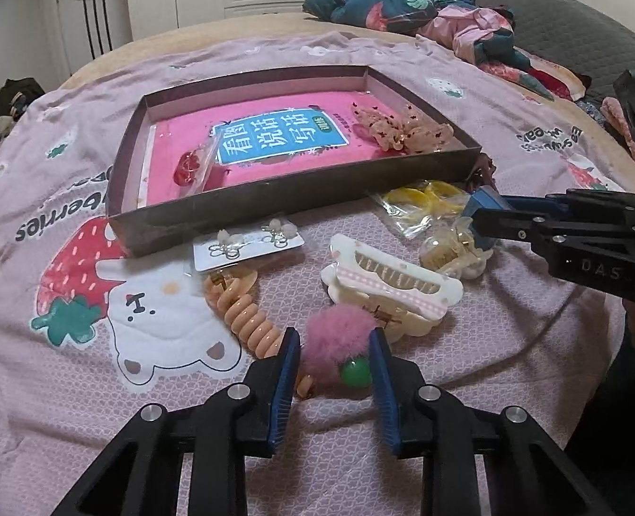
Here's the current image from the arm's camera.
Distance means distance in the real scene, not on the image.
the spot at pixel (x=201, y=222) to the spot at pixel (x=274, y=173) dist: 84 mm.
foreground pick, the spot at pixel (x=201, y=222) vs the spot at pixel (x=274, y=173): The spot at pixel (x=201, y=222).
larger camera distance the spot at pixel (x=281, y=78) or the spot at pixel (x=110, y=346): The spot at pixel (x=281, y=78).
